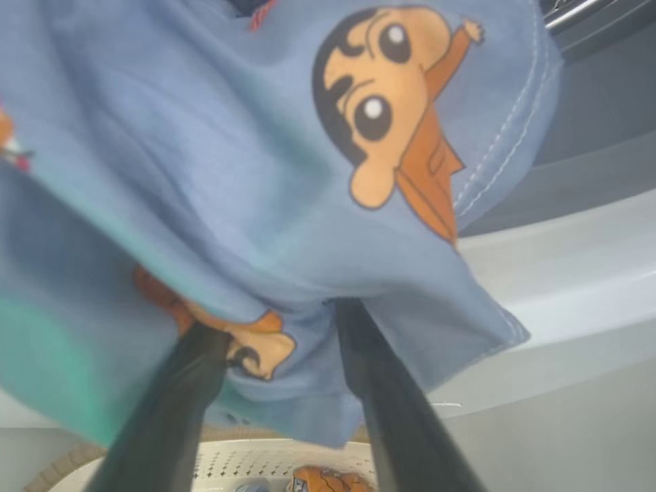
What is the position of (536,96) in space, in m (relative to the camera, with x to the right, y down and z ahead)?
(0.056, -0.040, 0.096)

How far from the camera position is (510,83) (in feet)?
0.306

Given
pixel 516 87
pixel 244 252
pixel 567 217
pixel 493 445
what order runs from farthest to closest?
pixel 493 445
pixel 567 217
pixel 516 87
pixel 244 252

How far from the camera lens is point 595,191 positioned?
118mm

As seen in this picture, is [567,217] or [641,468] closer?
[567,217]

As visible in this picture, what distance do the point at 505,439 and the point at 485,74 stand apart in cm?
51.4

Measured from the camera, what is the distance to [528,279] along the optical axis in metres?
0.159

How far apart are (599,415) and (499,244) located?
601mm

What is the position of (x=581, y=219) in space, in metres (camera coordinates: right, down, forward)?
(0.094, -0.010, 0.132)

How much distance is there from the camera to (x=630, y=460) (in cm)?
50.9

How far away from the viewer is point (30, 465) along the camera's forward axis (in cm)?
25.2

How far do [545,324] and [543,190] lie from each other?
0.277 feet

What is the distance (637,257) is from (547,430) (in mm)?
461

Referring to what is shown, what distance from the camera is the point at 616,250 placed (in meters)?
0.149

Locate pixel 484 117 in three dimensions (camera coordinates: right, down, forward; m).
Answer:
(0.042, -0.034, 0.095)

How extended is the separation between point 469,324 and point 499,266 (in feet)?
0.236

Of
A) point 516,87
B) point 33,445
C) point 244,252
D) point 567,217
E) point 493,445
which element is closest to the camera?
point 244,252

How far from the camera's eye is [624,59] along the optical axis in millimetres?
116

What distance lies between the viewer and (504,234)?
13.6cm

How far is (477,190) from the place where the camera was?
0.332 feet

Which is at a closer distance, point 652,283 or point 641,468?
point 652,283

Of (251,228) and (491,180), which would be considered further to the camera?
(491,180)
